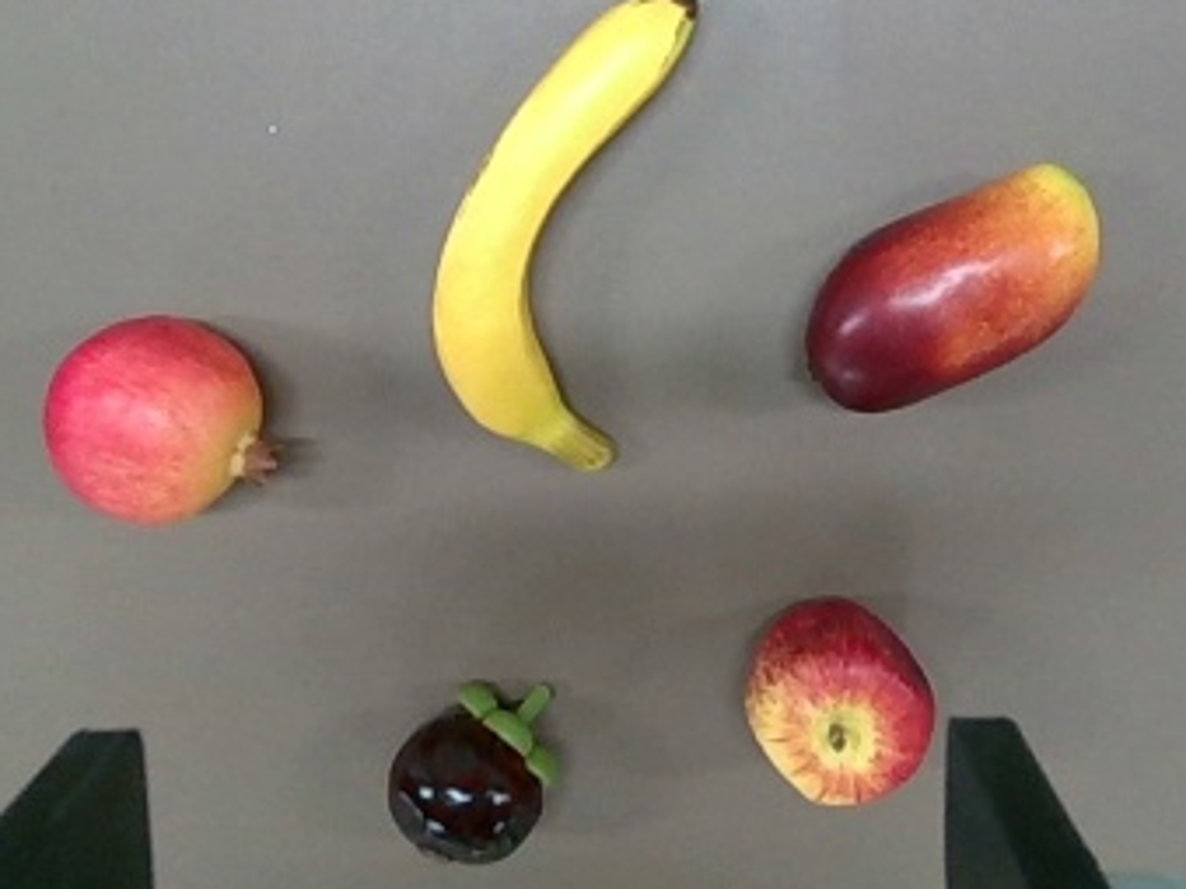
If a divider were set up midway between the red fruit at column 152, row 404 and the banana, which compartment would the banana end up in, from the camera's view: right or left?
right
If a spotlight sweeping sideways lit the apple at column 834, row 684 first and then the banana, which way was it moving, right or left?
left
Moving the center of a region of interest from the red fruit at column 152, row 404 over to the apple, is the horizontal move to the right or left?
right
If you cropped rows off the bottom of the photo one at a time, which of the banana or the apple would disappear first?
the apple
